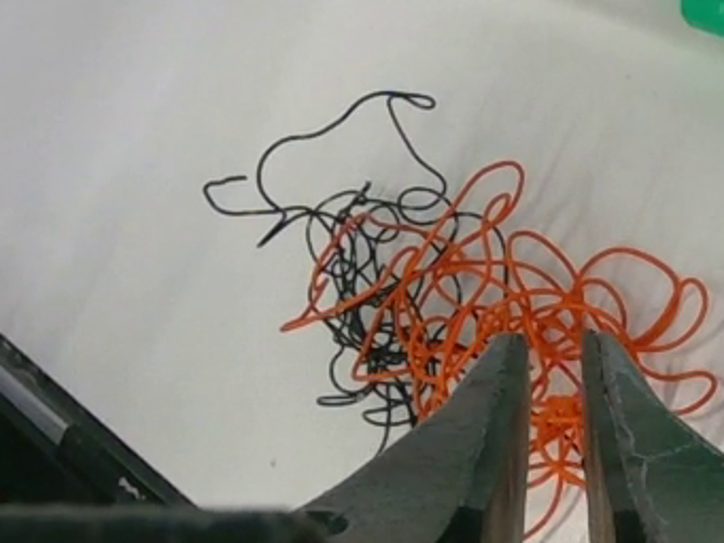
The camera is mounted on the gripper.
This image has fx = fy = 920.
**Question:** does the spot at (714, 289) sit closer to the lens than the spot at (164, 39) does
**Answer:** yes

**Question:** What's farther from the viewpoint: the spot at (691, 162) or the spot at (143, 289)?
**Answer:** spot at (143, 289)

**Question:** Please report the distance between the lens and the spot at (491, 28). In mm, please. Roughly is fine.
**Answer:** 375

**Question:** How far does the spot at (289, 160) sit from the spot at (714, 289)? In mm, please. Roughly is fine.
**Answer:** 209

**Question:** does the spot at (289, 160) sit closer to the lens than the spot at (710, 348) does
**Answer:** no

**Question:** Please determine how far apart the spot at (710, 348) and the spot at (143, 289) are. In mm, please. Roughly is fine.
**Answer:** 276

